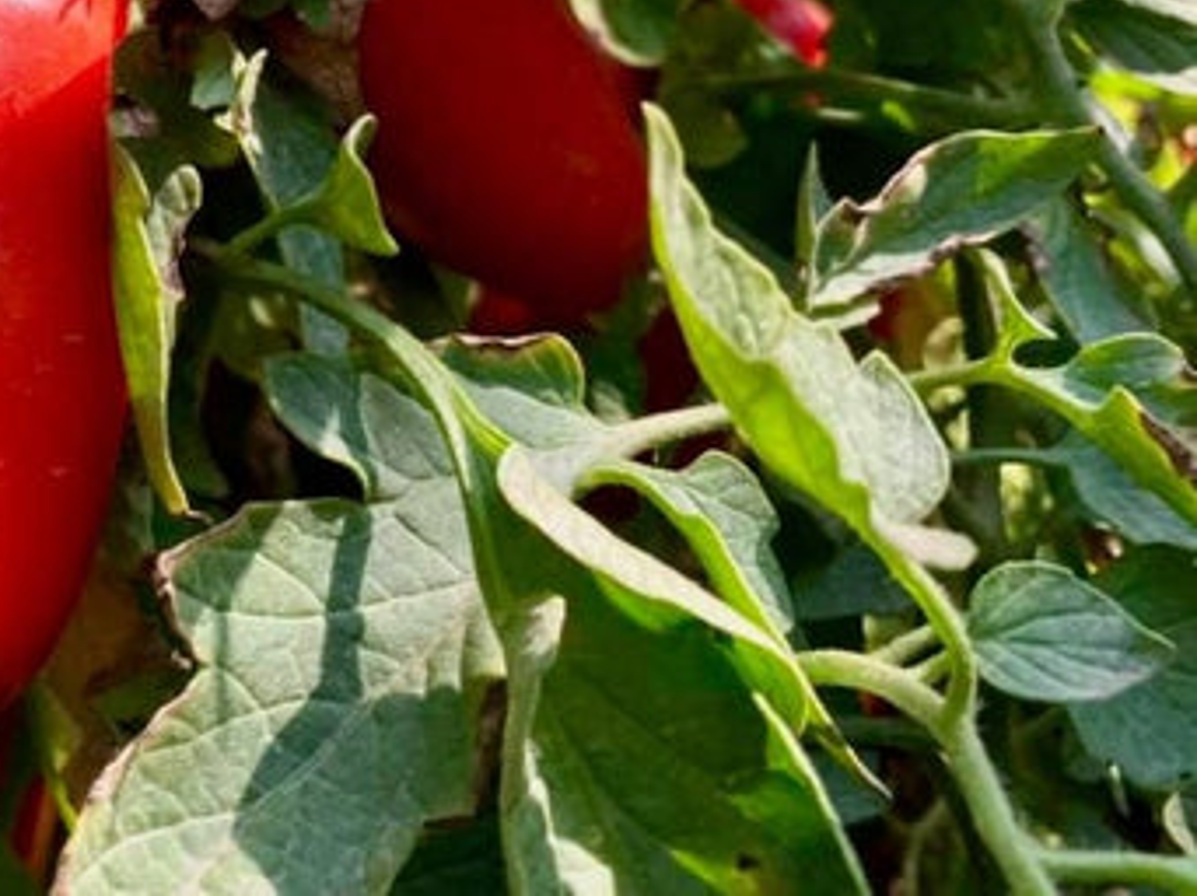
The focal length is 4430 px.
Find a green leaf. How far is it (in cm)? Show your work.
Position in the image: (309, 677)
Edge pixels: (211, 887), (421, 411)
Span in pixels = √((421 − 211)² + (887 − 411)²) = 520 px
True span ≈ 5.6 cm
Distance from the camera = focal length × true span / span in pixels = 4430 × 5.6 / 520 = 47.7 cm
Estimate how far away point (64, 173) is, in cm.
49.6
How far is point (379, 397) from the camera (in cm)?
50.3
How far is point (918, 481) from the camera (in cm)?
46.7
